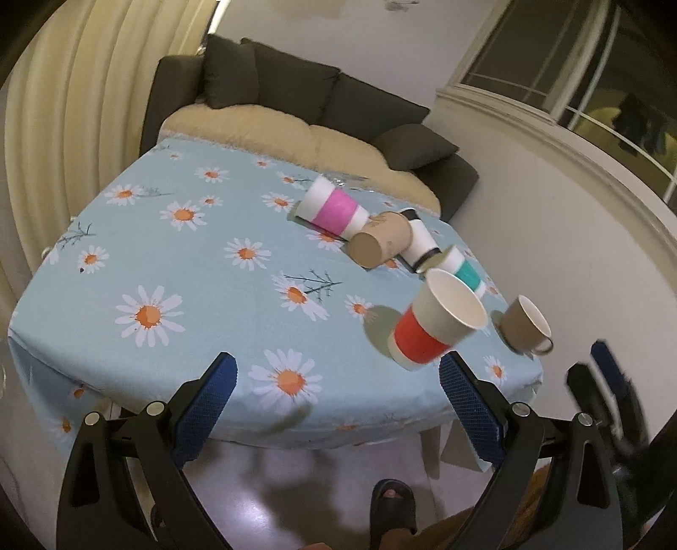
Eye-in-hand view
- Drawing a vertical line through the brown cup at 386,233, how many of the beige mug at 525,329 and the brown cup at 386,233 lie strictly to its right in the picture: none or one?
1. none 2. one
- 2.
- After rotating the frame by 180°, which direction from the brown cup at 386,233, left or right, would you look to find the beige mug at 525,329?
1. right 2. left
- 2.
